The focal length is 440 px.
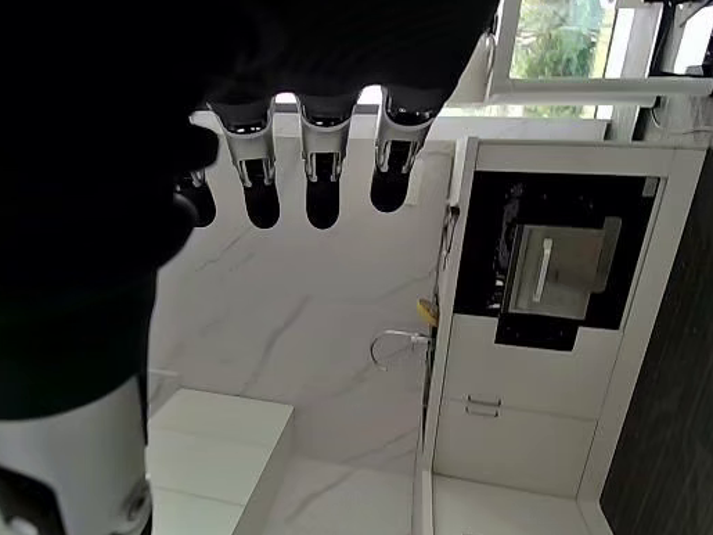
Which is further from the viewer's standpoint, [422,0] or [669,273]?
[669,273]

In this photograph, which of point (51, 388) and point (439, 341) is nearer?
point (51, 388)

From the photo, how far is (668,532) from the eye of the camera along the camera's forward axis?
1126 mm

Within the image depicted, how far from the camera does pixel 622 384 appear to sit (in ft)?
4.37

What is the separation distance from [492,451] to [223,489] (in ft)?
2.94

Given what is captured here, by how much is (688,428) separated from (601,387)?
256 mm

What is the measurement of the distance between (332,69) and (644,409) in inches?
58.98

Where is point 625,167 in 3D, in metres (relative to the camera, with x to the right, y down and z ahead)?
(0.643, -0.243, 1.144)

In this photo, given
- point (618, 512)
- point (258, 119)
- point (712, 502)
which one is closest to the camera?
point (258, 119)

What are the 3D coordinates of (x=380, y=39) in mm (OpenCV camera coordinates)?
(3, -35, 68)

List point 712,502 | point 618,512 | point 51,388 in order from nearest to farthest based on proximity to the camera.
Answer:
point 51,388, point 712,502, point 618,512

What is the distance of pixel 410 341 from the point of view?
1.74 meters

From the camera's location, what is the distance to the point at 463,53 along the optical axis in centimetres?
7.8

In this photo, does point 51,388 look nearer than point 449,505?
Yes

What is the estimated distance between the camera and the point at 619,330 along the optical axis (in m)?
1.28

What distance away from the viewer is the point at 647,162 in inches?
44.69

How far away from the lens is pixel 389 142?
0.521ft

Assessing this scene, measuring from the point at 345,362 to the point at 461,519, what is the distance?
2.245 ft

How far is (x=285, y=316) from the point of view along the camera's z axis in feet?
5.86

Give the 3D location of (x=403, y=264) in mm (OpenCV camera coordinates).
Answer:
(169, -13, 1638)

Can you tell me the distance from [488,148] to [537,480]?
1.07m

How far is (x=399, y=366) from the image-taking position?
1.78 m

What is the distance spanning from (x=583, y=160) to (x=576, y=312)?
1.351 ft
